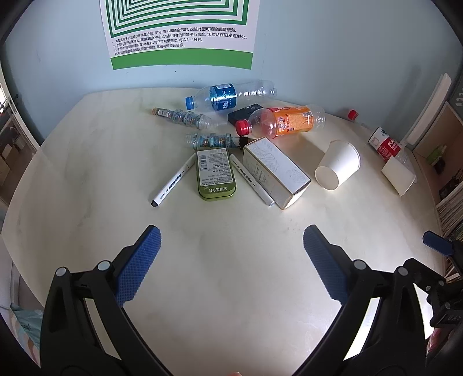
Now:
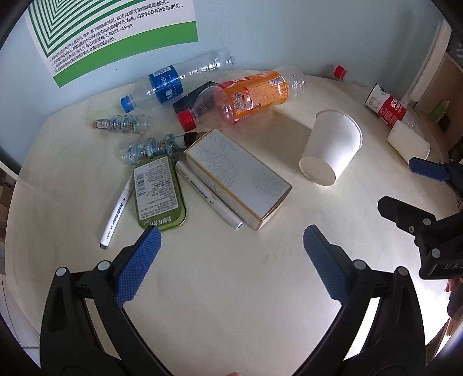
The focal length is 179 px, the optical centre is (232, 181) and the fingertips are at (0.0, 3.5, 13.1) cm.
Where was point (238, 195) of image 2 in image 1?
[279, 178]
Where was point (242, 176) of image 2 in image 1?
[282, 168]
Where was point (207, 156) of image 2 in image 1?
[260, 152]
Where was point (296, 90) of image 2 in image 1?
[319, 123]
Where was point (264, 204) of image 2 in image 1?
[293, 187]
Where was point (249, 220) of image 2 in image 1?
[279, 201]
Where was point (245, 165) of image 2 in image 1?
[284, 162]
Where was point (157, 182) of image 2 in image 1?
[217, 164]
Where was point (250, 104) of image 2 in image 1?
[287, 127]
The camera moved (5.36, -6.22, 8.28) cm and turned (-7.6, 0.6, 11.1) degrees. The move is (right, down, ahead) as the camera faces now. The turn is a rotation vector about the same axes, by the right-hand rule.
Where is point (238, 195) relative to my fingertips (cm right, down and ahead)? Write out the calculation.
Match in image 1: (279, 178)
Lens distortion: small
With the camera's turn undone = (279, 178) rotated by (7.6, -0.6, -11.1) degrees = (274, 145)
Shift in y = 145 − 195 = -50 px
Pixels from centre = 145 − 181 = -36 px
Depth = (focal length × move down − pixels from centre × move ahead) ÷ shift = (179 × (-6.22) − (-36) × 8.28) ÷ (-50) = (-1113.38 − (-298.08)) ÷ (-50) = -815.3 ÷ (-50) = 16.3 cm
Right of the camera = (x − centre x) × depth ÷ focal length = (238 − 232) × 16.3 ÷ 179 = 0.5 cm
Down from the camera = (y − centre y) × depth ÷ focal length = (195 − 181) × 16.3 ÷ 179 = 1.3 cm
From the fingertips = (right, down, depth) − fingertips = (0.5, 1.3, 16.3) − (0.0, 3.5, 13.1) = (0.5, -2.2, 3.2) cm
Would closing now pinch that exact spot? no
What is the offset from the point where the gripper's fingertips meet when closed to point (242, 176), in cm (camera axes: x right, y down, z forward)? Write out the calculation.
Match in image 1: (282, 168)
Lens distortion: small
With the camera's turn undone = (282, 168) rotated by (7.6, -0.6, -11.1) degrees = (275, 134)
Shift in y = 134 − 176 = -42 px
Pixels from centre = 134 − 181 = -47 px
Depth = (focal length × move down − pixels from centre × move ahead) ÷ shift = (179 × (-6.22) − (-47) × 8.28) ÷ (-42) = (-1113.38 − (-389.16)) ÷ (-42) = -724.22 ÷ (-42) = 17.2 cm
Right of the camera = (x − centre x) × depth ÷ focal length = (242 − 232) × 17.2 ÷ 179 = 1.0 cm
Down from the camera = (y − centre y) × depth ÷ focal length = (176 − 181) × 17.2 ÷ 179 = -0.5 cm
From the fingertips = (right, down, depth) − fingertips = (1.0, -0.5, 17.2) − (0.0, 3.5, 13.1) = (1.0, -4.0, 4.1) cm
Would closing now pinch that exact spot? no
